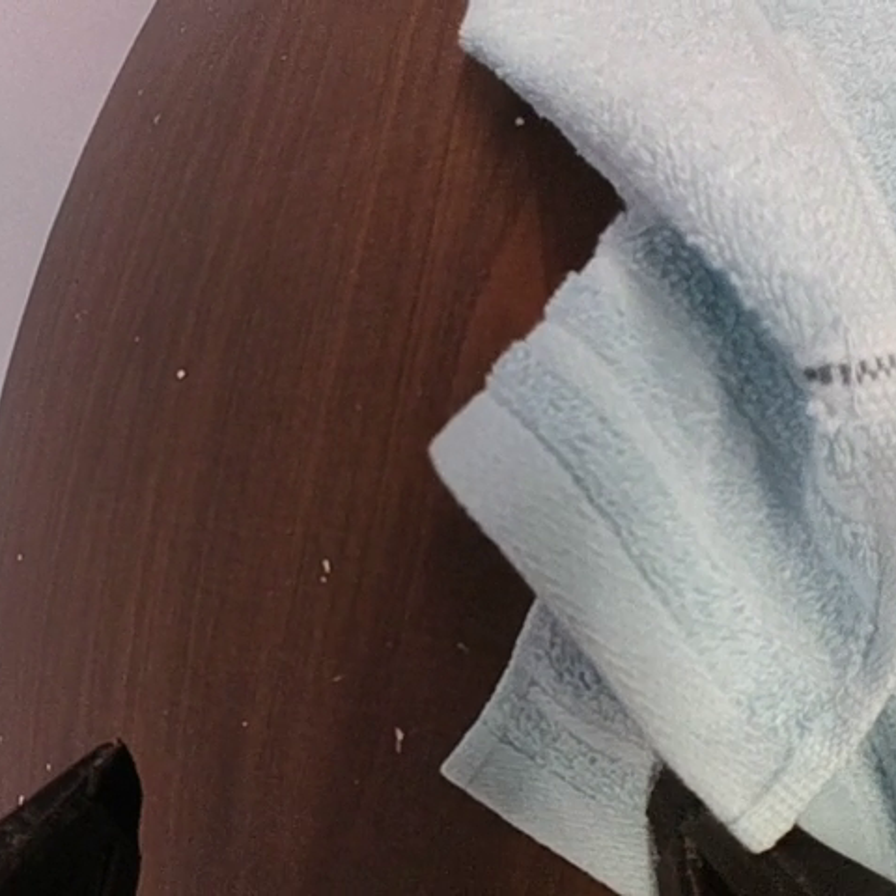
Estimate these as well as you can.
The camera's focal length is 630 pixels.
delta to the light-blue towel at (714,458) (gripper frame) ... right by 5 centimeters, then up by 5 centimeters, then forward by 2 centimeters
